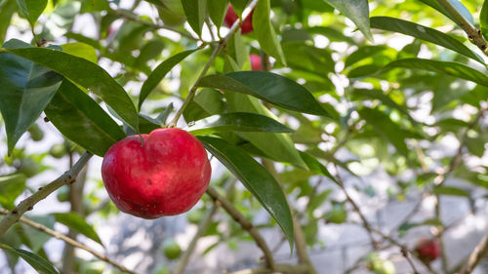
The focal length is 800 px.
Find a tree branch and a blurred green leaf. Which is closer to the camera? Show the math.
Tree branch: pixel (243, 224), depth ≈ 71.0 cm
Blurred green leaf: pixel (254, 181), depth ≈ 48.3 cm
Compare the depths: 48.3 < 71.0
Answer: blurred green leaf
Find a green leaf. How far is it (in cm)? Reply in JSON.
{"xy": [267, 90], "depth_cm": 47.0}
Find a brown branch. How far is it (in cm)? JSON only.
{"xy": [357, 211], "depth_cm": 81.2}
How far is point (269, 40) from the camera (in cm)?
55.7
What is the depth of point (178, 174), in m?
0.470
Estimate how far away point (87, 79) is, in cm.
45.1
